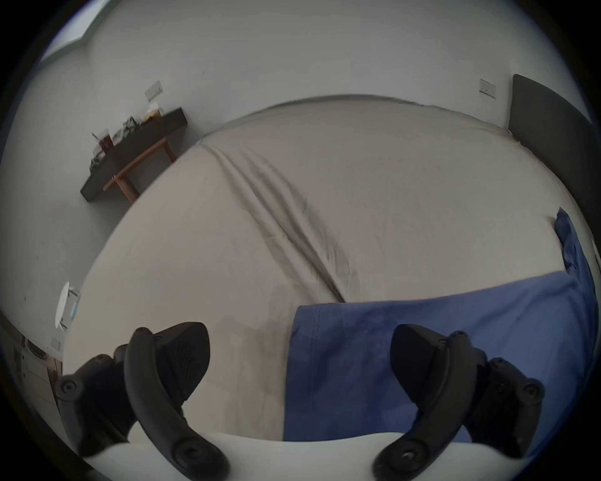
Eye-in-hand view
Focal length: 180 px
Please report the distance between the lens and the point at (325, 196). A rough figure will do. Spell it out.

two hundred thirteen millimetres

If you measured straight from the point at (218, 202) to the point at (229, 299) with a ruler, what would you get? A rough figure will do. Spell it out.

one hundred seventy millimetres

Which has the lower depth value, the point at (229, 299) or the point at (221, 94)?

the point at (229, 299)

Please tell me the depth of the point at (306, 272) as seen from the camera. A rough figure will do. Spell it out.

one hundred fifty millimetres

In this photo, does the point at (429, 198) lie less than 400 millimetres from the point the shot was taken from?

yep

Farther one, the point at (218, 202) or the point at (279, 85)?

the point at (279, 85)

